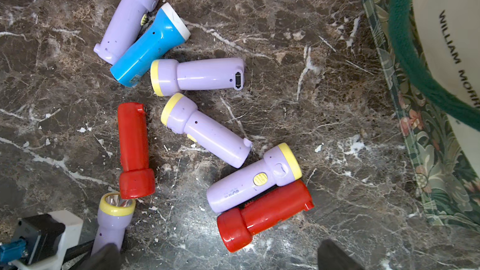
If the blue flashlight is the target, is a rightward correction in the camera view the wrong move? -> yes
Should the gripper head left in the camera's view if it wants to get sideways closer to the blue flashlight? -> yes
In a per-half count of items, which half's total, left or right, does the green patterned cloth located at 458,202 add to? -> right
